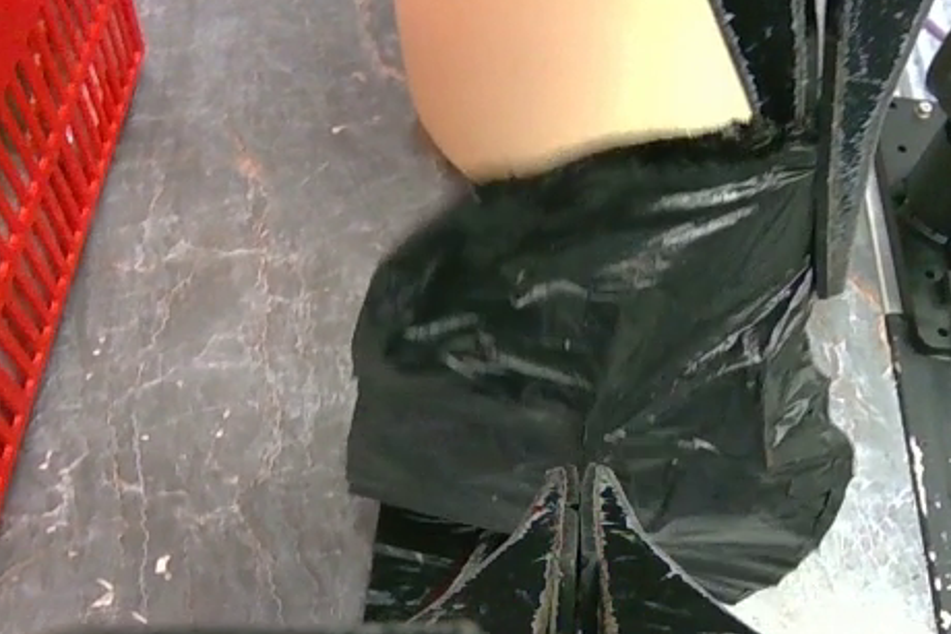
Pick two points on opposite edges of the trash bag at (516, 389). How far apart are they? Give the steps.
Physical size ≈ 9.4 cm
Endpoints: (357, 409), (808, 353)
Apparent size = √((808 - 357)² + (409 - 353)²) = 454 px
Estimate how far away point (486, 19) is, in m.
0.36
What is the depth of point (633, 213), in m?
0.13
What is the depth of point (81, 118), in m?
0.40
